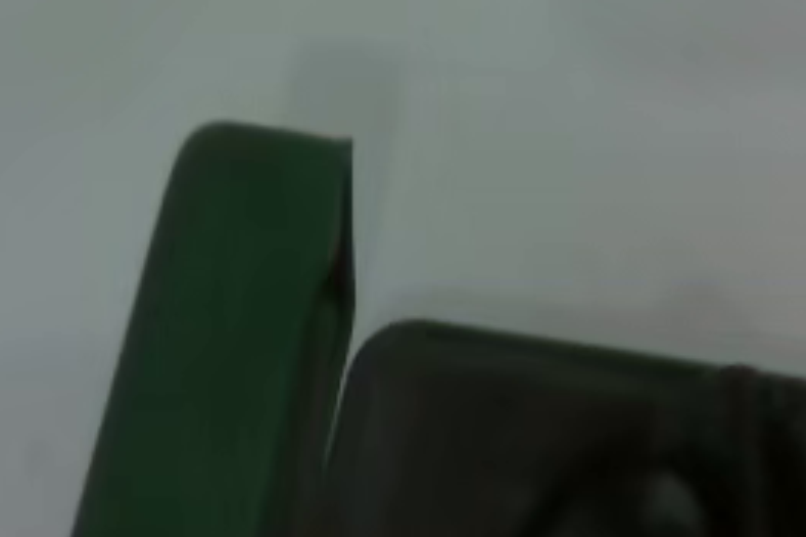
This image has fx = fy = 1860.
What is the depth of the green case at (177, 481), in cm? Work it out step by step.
Actual span: about 1.9 cm
Edges: (92, 458), (290, 512)
Span in pixels = sqrt((290 - 92)^2 + (512 - 458)^2) = 205 px
Depth = focal length * actual span / span in pixels = 1860 * 1.9 / 205 = 17.2 cm
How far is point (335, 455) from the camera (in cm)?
23.1
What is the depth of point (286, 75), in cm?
27.0
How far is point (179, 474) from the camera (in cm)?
16.8
